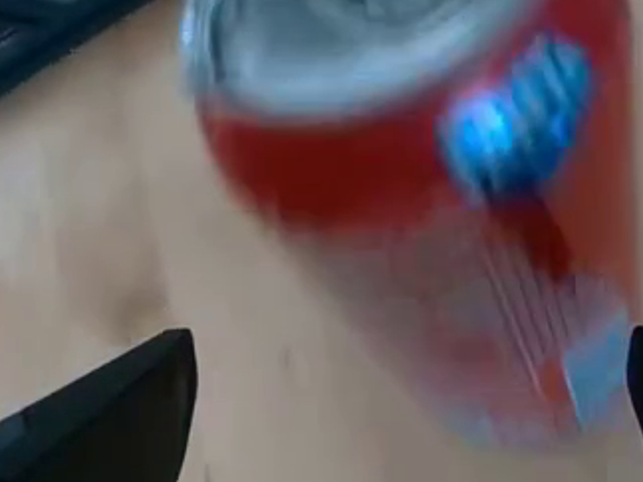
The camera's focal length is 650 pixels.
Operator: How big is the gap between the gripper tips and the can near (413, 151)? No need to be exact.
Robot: 0.04 metres
